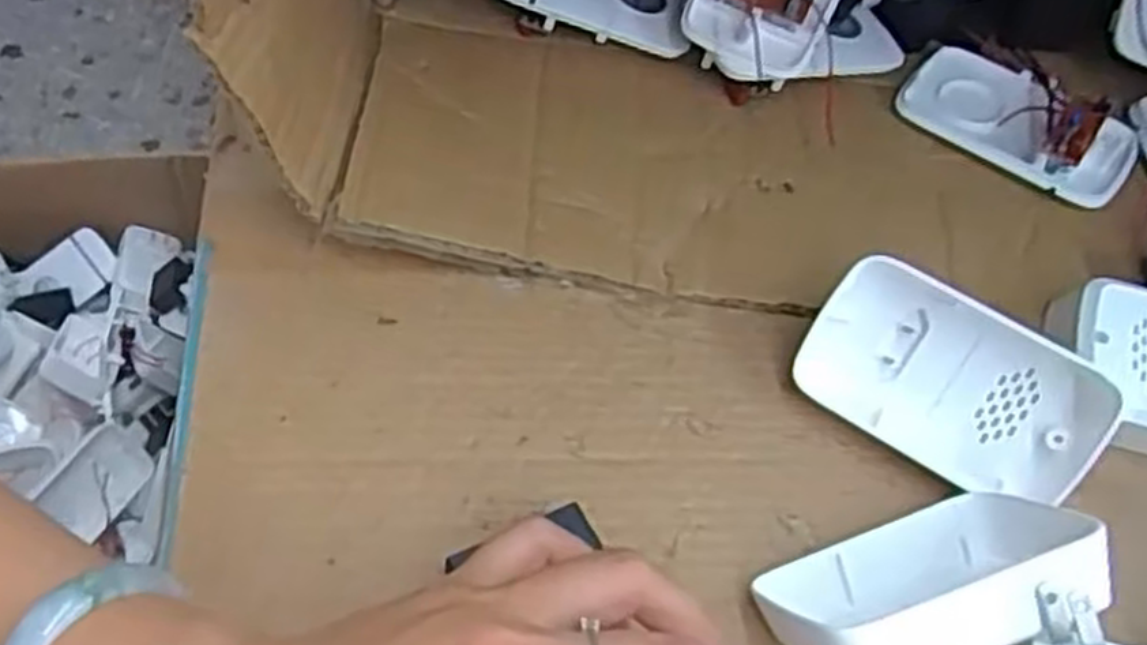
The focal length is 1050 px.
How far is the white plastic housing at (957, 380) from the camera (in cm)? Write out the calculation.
Opposite edges: (819, 310), (1096, 464)
Actual size ≈ 11.2 cm
Size in the image = sqrt((1096 - 819)^2 + (464 - 310)^2) = 317 px
Depth = focal length * actual size / size in the image = 1050 * 11.2 / 317 = 37.1 cm
